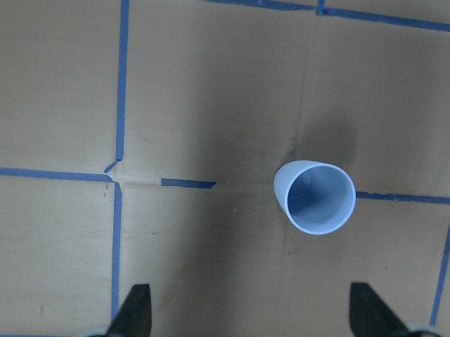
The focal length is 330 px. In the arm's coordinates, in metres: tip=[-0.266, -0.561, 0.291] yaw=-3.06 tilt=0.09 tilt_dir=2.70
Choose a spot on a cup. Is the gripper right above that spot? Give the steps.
Cup: at (314, 191)
Spot straight below the gripper: (220, 180)
Error right in the picture ≈ 0.126 m
Error up in the picture ≈ -0.015 m
Picture right, in the arm's axes = (cos(yaw), sin(yaw)) = (cos(-3.06), sin(-3.06)) = (-0.997, -0.082)
Picture up, in the arm's axes = (-sin(yaw), cos(yaw)) = (0.082, -0.997)
Move = error right * picture right + error up * picture up = 0.126 * (-0.997, -0.082) + (-0.015) * (0.082, -0.997) = (-0.127, 0.005) m
Target = tip + move = (-0.266, -0.561) + (-0.127, 0.005) = (-0.393, -0.556) m
Length of the move = sqrt((-0.127)^2 + 0.005^2) = 0.127 m
Lined up (within 0.02 m)? 0.127 >= 0.02, so no
